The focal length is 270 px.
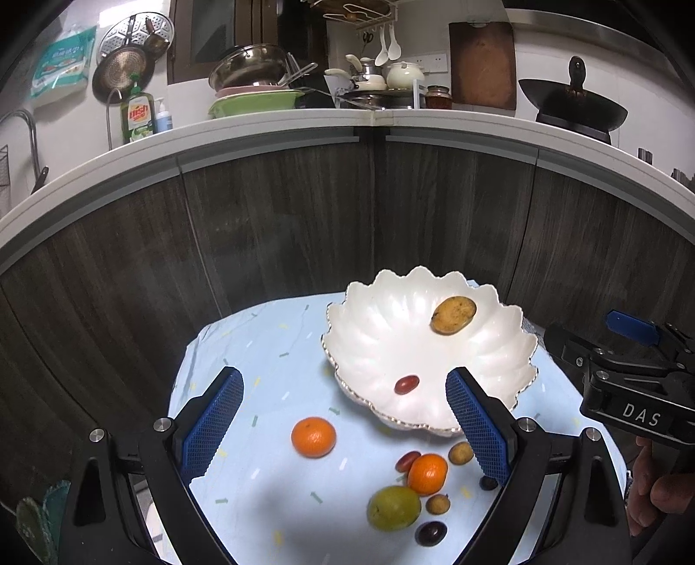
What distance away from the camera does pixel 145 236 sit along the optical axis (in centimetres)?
33.1

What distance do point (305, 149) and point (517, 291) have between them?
51.4 centimetres

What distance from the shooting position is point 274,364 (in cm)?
36.2

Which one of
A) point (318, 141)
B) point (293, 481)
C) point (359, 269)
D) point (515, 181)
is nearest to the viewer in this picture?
point (293, 481)

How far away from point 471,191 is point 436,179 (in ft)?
0.271

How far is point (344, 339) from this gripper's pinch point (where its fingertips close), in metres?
0.227

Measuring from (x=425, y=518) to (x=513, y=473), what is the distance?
0.222 m

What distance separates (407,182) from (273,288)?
38.4 cm

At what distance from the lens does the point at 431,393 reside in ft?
1.005

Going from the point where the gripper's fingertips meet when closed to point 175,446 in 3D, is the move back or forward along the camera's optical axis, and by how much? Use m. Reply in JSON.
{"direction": "back", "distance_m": 0.072}

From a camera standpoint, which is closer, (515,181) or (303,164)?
(515,181)

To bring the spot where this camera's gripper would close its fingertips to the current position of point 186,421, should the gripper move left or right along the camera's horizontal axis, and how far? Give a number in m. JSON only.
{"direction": "left", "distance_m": 0.052}

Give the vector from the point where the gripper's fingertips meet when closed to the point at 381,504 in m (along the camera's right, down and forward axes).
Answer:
(0.032, 0.145, 0.046)

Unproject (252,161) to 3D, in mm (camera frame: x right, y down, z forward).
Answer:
(-164, -235, 410)

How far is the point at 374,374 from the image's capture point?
33.6 centimetres

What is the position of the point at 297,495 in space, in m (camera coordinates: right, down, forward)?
(-0.048, 0.204, 0.212)

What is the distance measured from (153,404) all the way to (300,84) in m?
1.116

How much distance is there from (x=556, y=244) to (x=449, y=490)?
0.428 metres

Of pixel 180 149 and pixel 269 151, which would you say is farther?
pixel 269 151

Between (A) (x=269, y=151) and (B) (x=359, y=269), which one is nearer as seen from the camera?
(A) (x=269, y=151)

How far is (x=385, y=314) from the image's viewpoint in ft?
1.374

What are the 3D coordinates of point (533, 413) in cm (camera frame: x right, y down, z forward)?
(24.6, 15.5, 25.7)

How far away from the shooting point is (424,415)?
278mm

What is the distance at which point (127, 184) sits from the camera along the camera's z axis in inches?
10.87

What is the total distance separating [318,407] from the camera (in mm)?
306

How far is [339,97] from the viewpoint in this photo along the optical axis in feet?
3.034

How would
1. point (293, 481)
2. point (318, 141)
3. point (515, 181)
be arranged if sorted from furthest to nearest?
point (318, 141)
point (515, 181)
point (293, 481)
